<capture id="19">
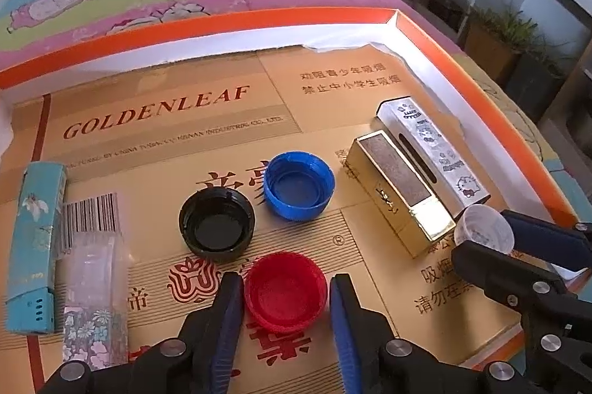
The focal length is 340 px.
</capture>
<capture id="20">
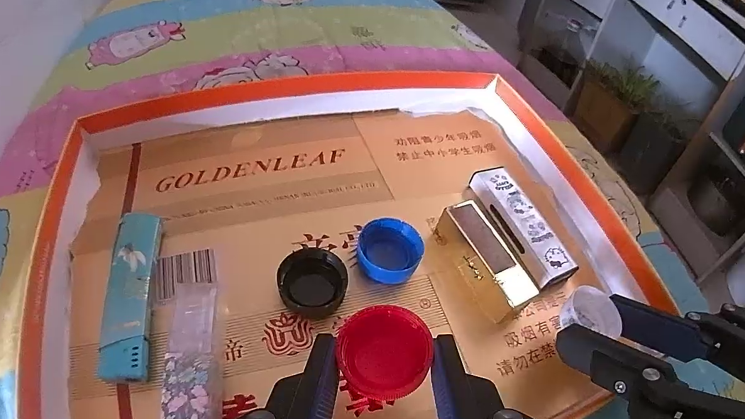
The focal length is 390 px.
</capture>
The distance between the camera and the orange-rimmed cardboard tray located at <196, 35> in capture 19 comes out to 0.20 meters.
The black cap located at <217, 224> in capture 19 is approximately 0.03 meters in width.
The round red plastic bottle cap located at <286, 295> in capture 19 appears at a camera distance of 0.13 meters.
